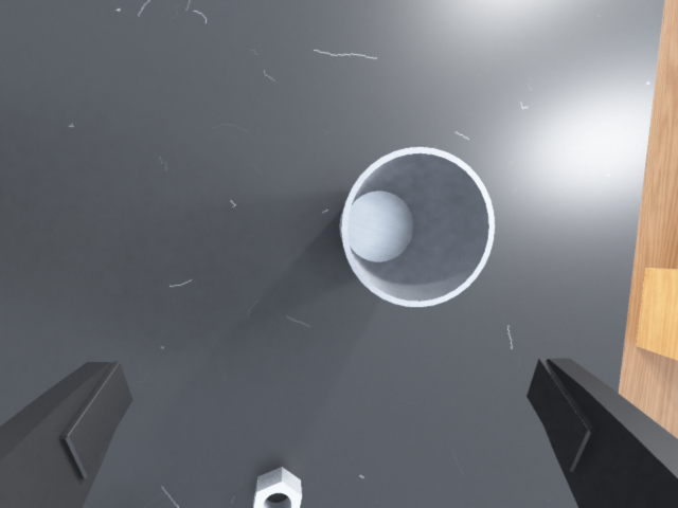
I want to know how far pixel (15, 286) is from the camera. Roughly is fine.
25 cm
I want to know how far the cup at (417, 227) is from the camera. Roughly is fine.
28 cm
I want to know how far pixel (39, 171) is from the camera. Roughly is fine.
25 cm
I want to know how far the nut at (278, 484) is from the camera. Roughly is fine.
27 cm
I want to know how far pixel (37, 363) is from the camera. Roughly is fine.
25 cm
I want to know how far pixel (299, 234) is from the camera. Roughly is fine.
27 cm
